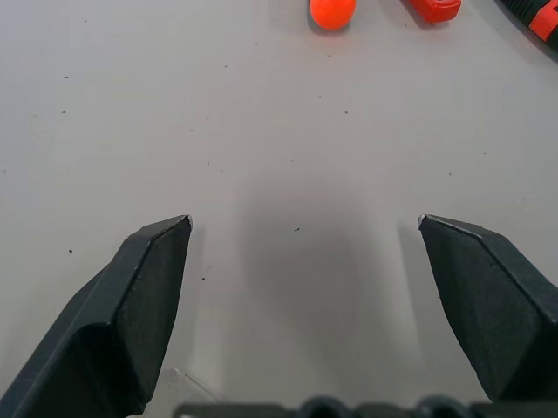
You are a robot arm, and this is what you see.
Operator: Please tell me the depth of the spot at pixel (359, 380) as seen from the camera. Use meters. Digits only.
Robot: 0.101
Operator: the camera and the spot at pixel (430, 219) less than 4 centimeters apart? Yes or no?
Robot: no
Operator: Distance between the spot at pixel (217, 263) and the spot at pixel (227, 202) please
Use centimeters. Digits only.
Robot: 2.4
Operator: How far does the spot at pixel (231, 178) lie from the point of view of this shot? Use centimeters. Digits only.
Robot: 13.4
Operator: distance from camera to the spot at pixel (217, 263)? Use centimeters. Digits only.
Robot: 11.8
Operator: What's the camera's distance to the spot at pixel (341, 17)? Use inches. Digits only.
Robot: 6.5
